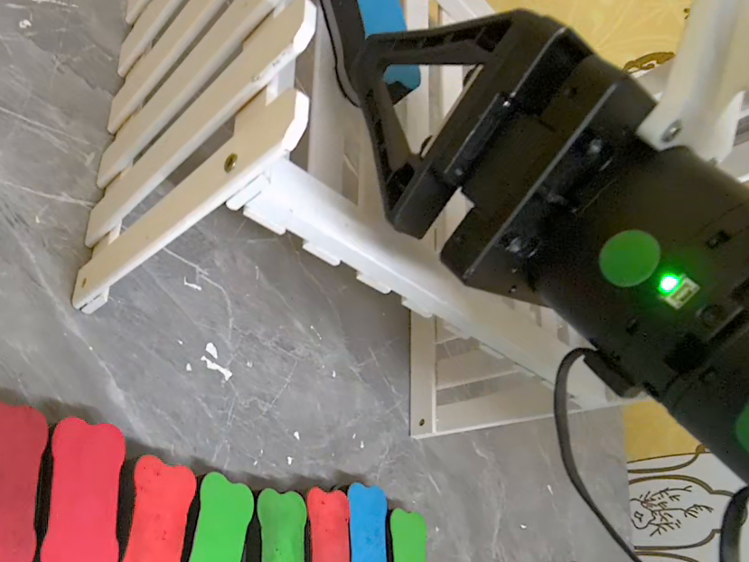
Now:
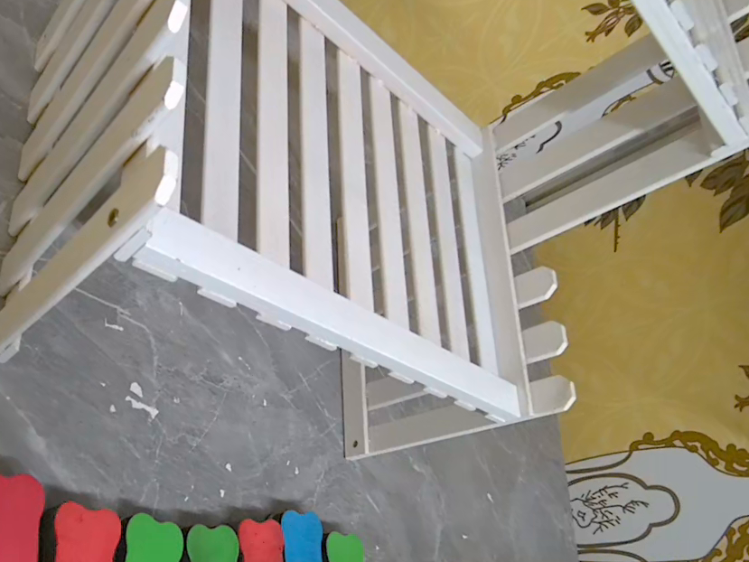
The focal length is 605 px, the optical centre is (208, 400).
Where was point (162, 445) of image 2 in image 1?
[234, 408]
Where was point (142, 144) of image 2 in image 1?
[261, 89]
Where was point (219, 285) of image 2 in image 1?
[326, 241]
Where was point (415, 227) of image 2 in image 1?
hidden
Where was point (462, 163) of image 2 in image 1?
hidden
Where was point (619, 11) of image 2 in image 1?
out of view
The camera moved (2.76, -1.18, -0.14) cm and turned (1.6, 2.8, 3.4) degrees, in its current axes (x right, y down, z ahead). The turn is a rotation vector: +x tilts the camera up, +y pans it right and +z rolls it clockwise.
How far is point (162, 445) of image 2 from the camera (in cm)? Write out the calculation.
In image 1: (234, 408)
Lens distortion: small
With the camera's turn undone = (234, 408) rotated by (-1.6, -2.8, -3.4) degrees = (205, 424)
Disparity in x = 205 - 162 = 43 px
Pixels from centre = 205 - 208 = -3 px
Depth = (focal length * move right - pixels from centre * move ahead) / disparity = (605 * 2.76 - (-3) * (-0.14)) / 43 = (1669.8 - 0.42) / 43 = 1669.38 / 43 = 38.8 cm
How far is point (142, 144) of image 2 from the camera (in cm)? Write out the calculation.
In image 1: (261, 89)
Lens distortion: small, but non-square pixels can throw off triangulation
Depth ~ 23.1 cm
